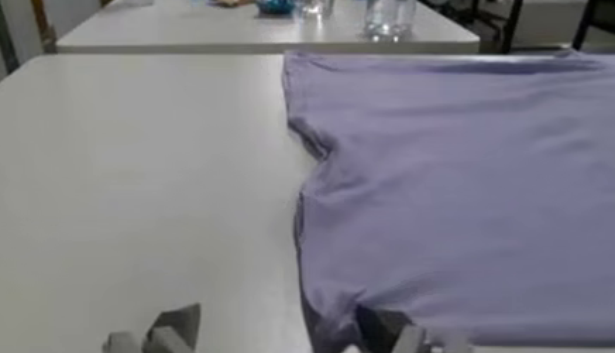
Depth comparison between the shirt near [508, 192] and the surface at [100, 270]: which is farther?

the shirt near [508, 192]

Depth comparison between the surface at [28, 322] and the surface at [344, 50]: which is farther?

the surface at [344, 50]

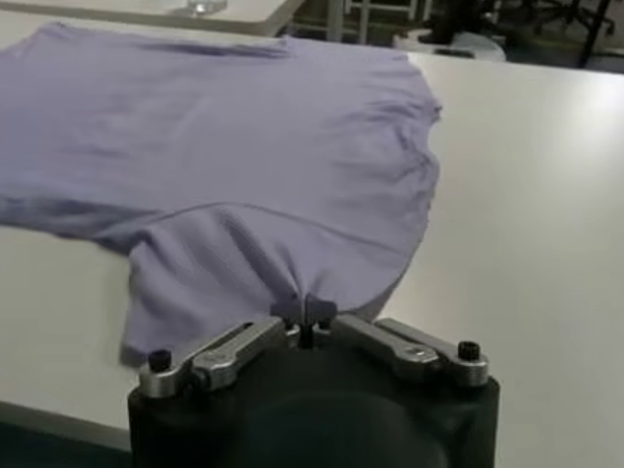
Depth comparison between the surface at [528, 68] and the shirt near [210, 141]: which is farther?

the surface at [528, 68]

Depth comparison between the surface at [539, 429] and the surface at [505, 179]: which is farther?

the surface at [505, 179]

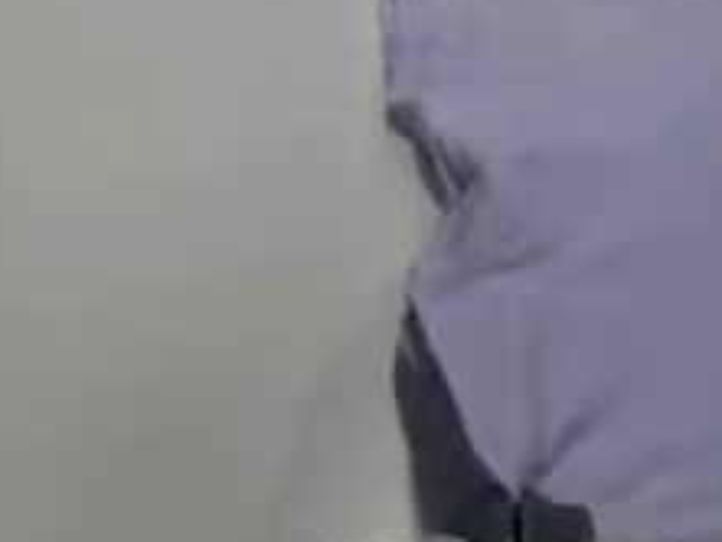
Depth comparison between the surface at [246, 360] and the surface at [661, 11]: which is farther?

the surface at [661, 11]

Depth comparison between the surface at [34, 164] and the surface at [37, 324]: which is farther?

the surface at [34, 164]

